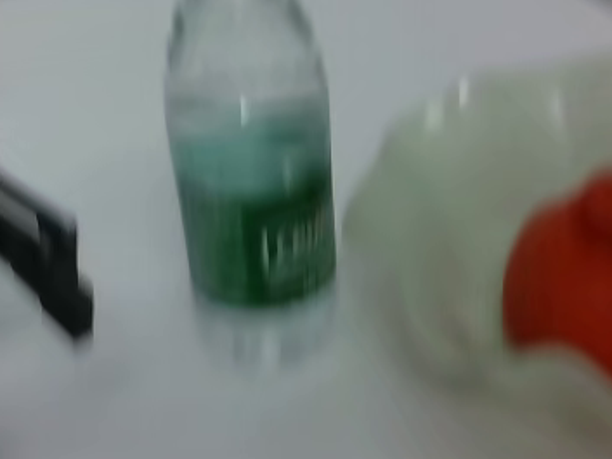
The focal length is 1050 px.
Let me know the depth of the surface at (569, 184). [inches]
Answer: Maybe 18.6 inches.
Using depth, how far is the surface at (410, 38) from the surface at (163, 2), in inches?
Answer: Around 6.9 inches, point to point.
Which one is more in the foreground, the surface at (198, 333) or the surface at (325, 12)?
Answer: The surface at (198, 333) is closer.
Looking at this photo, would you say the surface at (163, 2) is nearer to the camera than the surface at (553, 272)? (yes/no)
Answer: no
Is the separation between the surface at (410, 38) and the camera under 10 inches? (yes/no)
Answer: no
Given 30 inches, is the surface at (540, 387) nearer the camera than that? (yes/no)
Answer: yes
